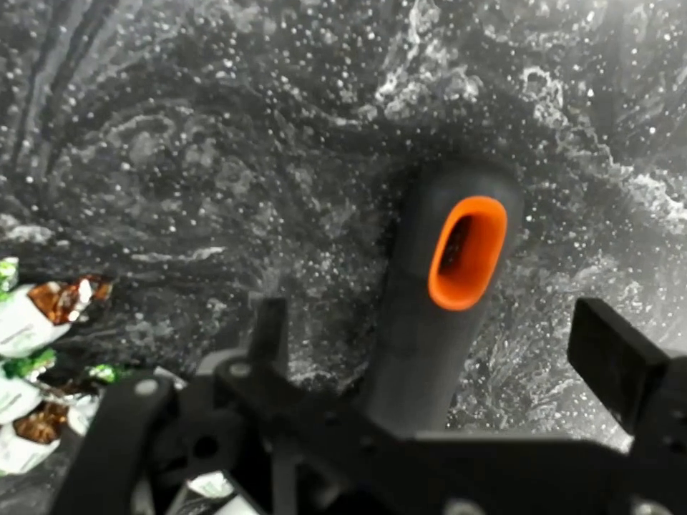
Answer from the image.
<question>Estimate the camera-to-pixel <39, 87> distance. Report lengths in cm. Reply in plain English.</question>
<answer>Its depth is about 13.9cm.</answer>
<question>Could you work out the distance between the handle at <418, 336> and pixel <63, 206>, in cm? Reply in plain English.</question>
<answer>About 11.4cm.</answer>
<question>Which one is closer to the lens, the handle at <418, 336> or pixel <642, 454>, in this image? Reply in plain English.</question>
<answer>That's pixel <642, 454>.</answer>
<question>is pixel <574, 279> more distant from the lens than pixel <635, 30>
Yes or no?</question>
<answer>yes</answer>
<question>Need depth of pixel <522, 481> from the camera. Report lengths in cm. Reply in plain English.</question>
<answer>Somewhere near 8.6cm.</answer>
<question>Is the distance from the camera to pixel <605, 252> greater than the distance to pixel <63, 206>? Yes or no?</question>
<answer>yes</answer>
